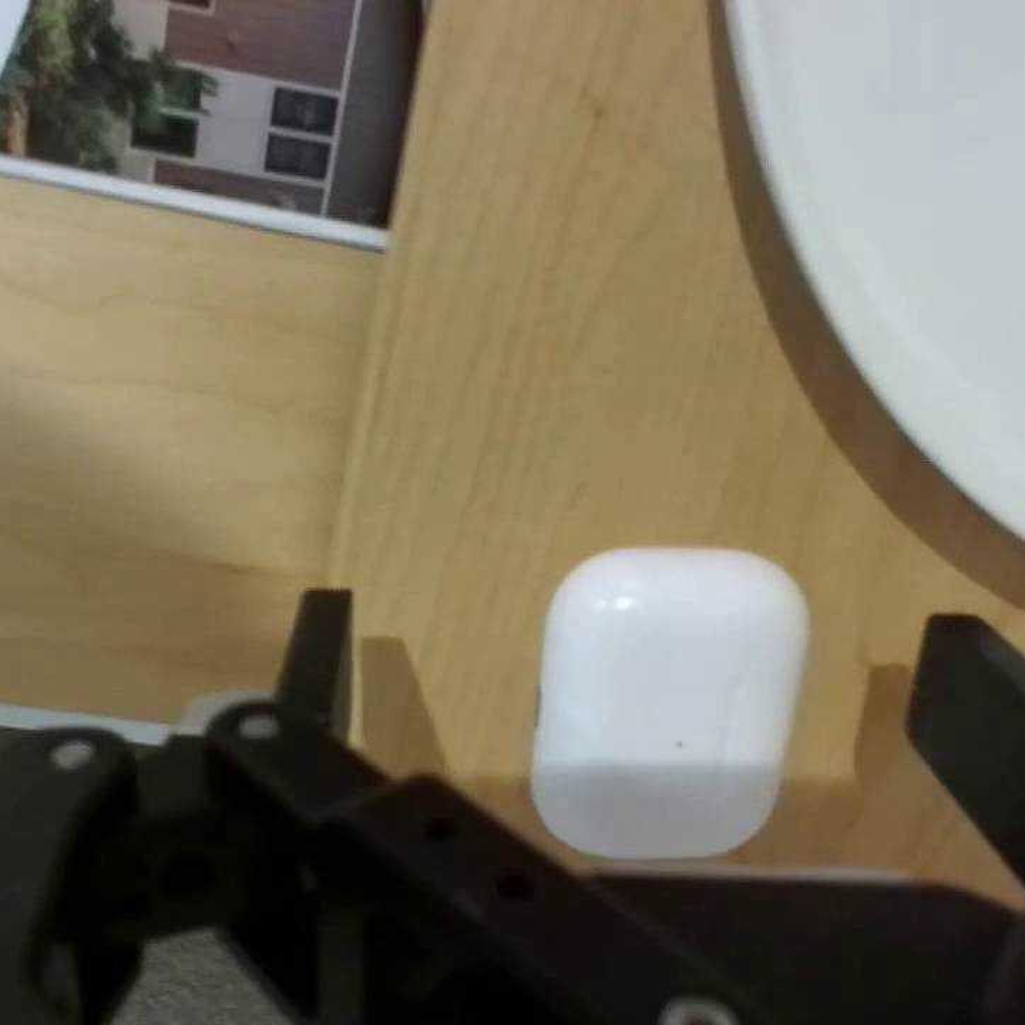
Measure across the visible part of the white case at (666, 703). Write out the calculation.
True size ≈ 4.2 cm
Edges: (538, 690), (793, 716)
Apparent size = √((793 − 538)² + (716 − 690)²) = 256 px
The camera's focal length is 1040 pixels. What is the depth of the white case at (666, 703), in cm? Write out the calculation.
Depth = focal length × true size ÷ apparent size = 1040 × 4.2 ÷ 256 = 17.1 cm
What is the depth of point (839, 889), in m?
0.096
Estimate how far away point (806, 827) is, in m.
0.209
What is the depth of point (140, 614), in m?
0.224
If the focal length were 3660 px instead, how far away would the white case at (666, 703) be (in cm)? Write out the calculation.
Depth = focal length × true size ÷ apparent size = 3660 × 4.2 ÷ 256 = 60.0 cm
